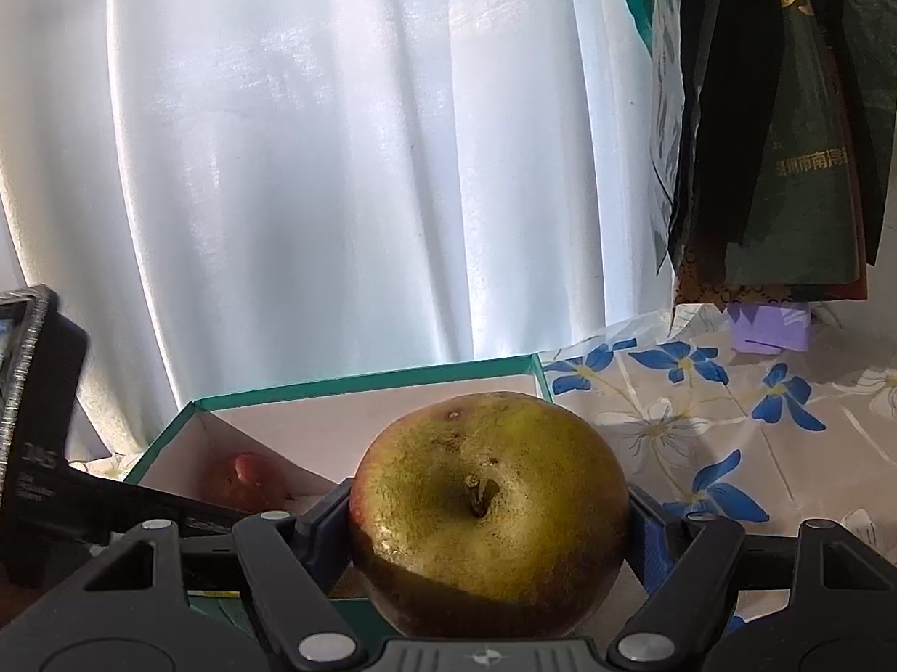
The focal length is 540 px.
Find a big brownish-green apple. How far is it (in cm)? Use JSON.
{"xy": [490, 507], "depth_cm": 10.2}
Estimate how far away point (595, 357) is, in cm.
57.8
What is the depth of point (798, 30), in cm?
24.9
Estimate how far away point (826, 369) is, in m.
0.476
